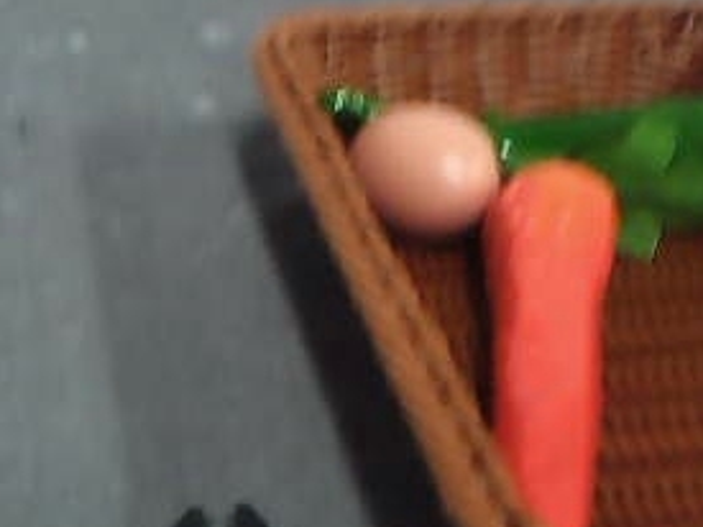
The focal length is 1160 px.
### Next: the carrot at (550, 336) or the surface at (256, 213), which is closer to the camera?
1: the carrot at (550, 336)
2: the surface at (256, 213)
1

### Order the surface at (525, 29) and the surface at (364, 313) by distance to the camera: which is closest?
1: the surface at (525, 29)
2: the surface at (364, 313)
2

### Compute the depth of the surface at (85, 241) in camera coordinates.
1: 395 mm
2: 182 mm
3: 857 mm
1

